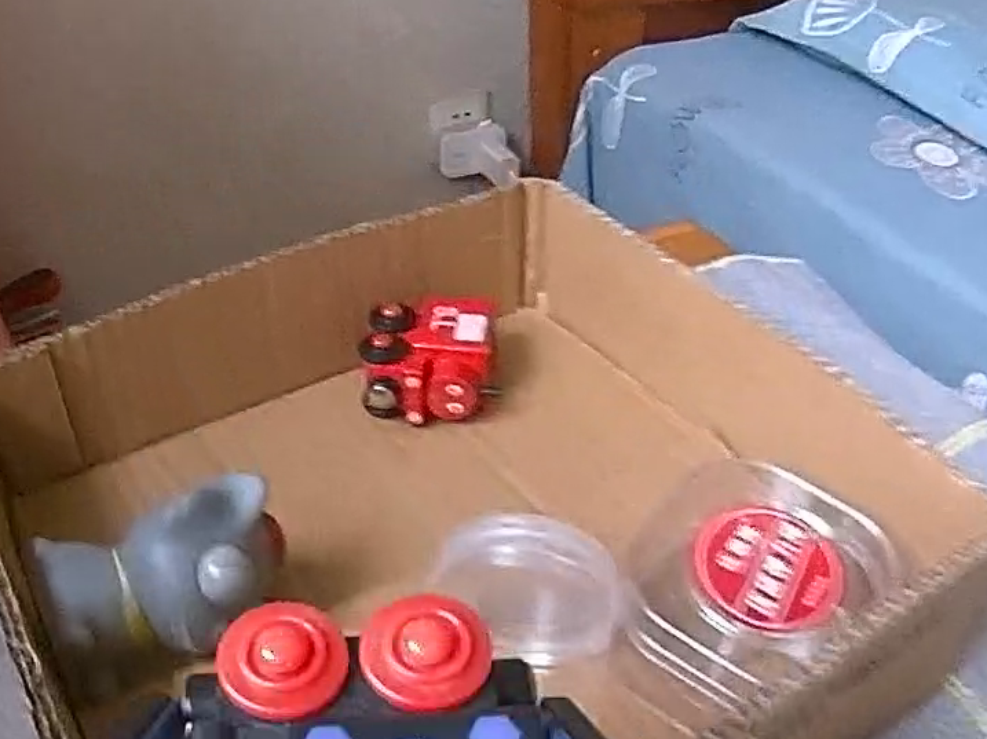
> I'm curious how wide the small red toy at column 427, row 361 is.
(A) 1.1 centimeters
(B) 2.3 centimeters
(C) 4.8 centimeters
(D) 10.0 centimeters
(C) 4.8 centimeters
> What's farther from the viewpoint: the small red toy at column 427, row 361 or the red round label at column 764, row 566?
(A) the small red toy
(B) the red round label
(A) the small red toy
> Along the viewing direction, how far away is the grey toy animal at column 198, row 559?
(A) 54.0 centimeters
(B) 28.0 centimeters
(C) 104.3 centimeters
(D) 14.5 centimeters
(B) 28.0 centimeters
